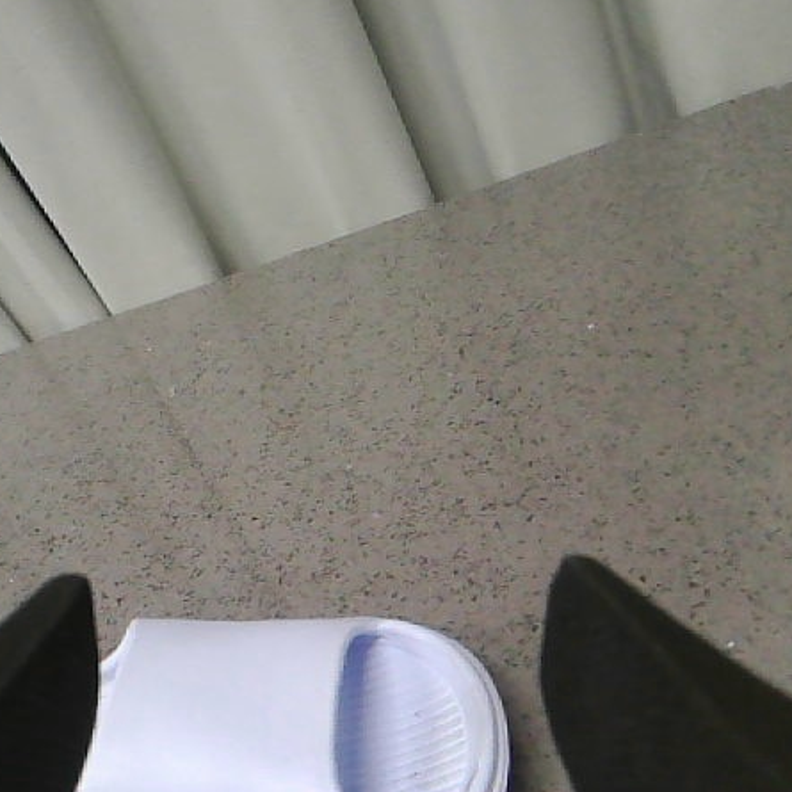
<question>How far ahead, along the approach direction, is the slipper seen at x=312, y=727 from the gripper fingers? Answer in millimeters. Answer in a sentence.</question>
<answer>Counting only the direction the gripper points, the slipper seen at x=312, y=727 is ahead of the jaw tips by 117 mm.</answer>
